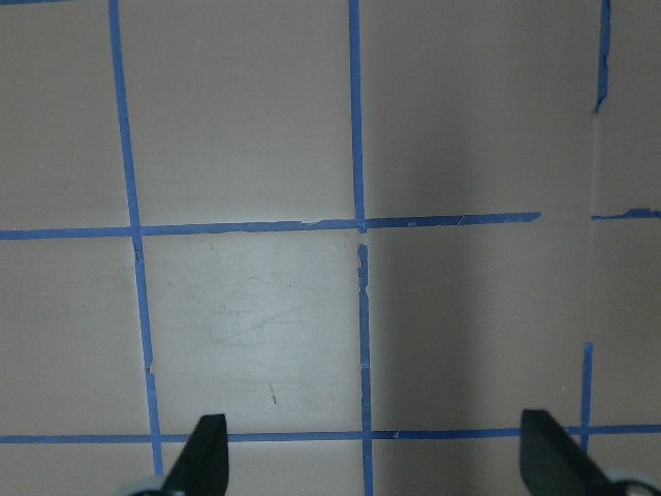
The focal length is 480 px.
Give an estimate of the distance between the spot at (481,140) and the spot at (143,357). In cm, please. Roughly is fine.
43
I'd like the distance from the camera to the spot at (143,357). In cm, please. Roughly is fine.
53
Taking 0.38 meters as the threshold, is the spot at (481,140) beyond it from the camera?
Yes
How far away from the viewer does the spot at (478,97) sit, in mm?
480
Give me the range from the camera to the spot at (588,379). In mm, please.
522
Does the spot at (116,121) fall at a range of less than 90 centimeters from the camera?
Yes
